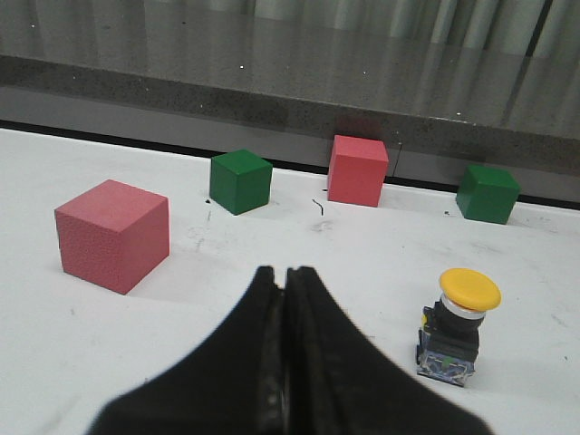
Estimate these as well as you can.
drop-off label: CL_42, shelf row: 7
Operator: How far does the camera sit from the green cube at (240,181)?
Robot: 0.445 m
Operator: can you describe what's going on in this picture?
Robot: a few red and green blocks are spread out on a white surface, with a small black and yellow object on the right. a dark, blurry gripper pokes in from the bottom, and there's a dark ledge or panel running along the back.
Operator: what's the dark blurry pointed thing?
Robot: the gripper's fingers
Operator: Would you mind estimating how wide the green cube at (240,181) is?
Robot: 0.065 m
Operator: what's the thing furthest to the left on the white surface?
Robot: it's a pinkish-red cube.
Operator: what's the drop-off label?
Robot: the drop-off label is CL_42.
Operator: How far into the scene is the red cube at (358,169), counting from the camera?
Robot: 0.492 m
